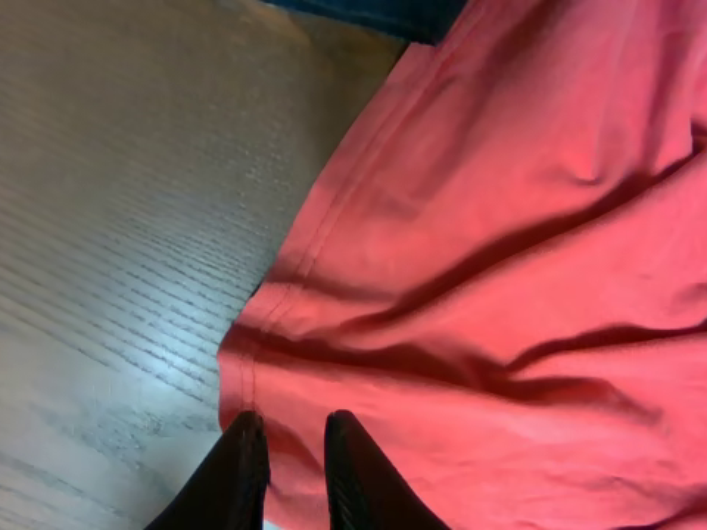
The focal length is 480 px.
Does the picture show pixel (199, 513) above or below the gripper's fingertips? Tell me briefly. In the picture, pixel (199, 513) is below the gripper's fingertips.
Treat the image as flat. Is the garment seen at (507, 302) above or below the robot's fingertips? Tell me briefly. In the image, the garment seen at (507, 302) is above the robot's fingertips.
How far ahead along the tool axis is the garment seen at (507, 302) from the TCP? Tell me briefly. Close to 13.4 centimetres.
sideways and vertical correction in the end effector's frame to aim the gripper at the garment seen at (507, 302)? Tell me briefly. You'd move 10.5 centimetres right and 4.8 centimetres down.
